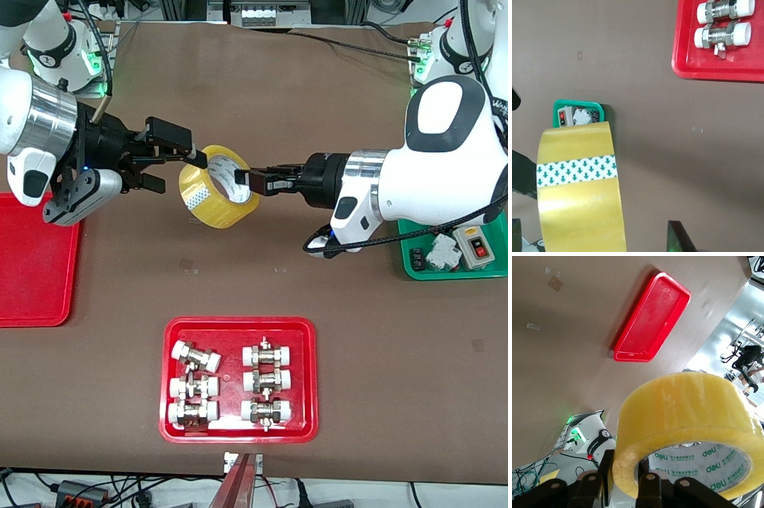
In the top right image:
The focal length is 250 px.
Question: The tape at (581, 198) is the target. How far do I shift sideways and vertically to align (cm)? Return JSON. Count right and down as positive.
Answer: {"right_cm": -0.9, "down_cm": -2.3}

